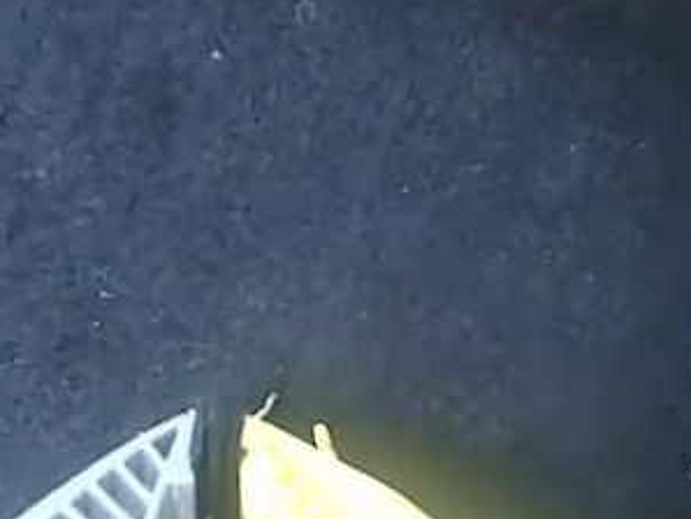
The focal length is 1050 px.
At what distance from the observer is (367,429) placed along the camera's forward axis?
0.135m

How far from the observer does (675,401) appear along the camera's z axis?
0.138 metres

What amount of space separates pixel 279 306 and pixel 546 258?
0.117 ft

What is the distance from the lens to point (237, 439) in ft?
0.437

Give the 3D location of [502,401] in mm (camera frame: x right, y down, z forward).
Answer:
(20, 18, 136)

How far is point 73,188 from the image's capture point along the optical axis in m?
0.136

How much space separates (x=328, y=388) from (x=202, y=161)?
0.111 feet

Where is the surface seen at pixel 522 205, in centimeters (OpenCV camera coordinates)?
(2.3, -0.7, 14.0)

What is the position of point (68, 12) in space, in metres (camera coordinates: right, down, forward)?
(-0.036, -0.032, 0.138)

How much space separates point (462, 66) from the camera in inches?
5.57

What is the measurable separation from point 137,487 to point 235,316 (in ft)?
0.100

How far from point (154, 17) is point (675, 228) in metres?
0.074

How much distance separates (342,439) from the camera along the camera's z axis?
13.5cm

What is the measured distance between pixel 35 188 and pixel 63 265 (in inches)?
0.42

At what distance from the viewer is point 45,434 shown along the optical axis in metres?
0.132

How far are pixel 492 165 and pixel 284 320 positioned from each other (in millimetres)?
34

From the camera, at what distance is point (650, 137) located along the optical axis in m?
0.142

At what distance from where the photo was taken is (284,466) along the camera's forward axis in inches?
4.59
